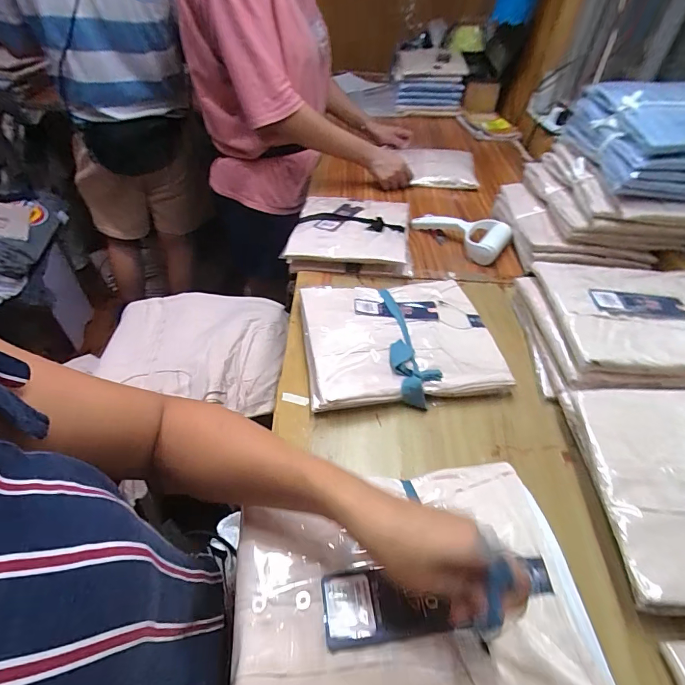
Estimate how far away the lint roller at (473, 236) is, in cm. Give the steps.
Opposite edges: (411, 226), (512, 233)
Actual size: about 20.3 cm
Apparent size = sqrt((512 - 411)^2 + (233 - 226)^2) = 101 px
Focal length: about 400 px
Distance = focal length * actual size / apparent size = 400 * 20.3 / 101 = 80.4 cm
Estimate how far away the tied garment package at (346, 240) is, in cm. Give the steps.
Opposite edges: (282, 252), (409, 258)
Actual size: about 24.1 cm
Apparent size = sqrt((409 - 282)^2 + (258 - 252)^2) = 127 px
Distance = focal length * actual size / apparent size = 400 * 24.1 / 127 = 75.9 cm
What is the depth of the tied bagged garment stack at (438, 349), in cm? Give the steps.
Opposite edges: (307, 365), (502, 354)
Actual size: about 27.1 cm
Apparent size = sqrt((502 - 307)^2 + (365 - 354)^2) = 195 px
Distance = focal length * actual size / apparent size = 400 * 27.1 / 195 = 55.6 cm
